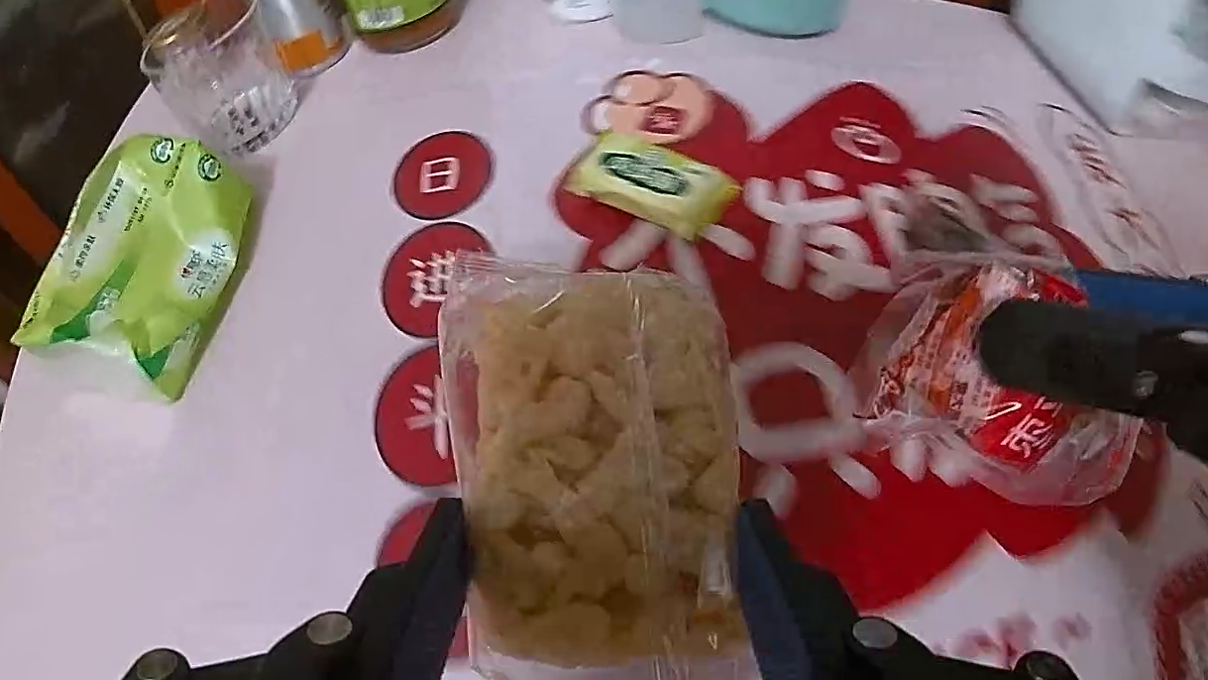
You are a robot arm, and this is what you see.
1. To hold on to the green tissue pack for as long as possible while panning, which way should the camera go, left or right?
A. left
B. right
A
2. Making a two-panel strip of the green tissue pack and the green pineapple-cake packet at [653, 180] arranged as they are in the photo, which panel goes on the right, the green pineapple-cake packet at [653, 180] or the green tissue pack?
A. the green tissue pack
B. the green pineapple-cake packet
B
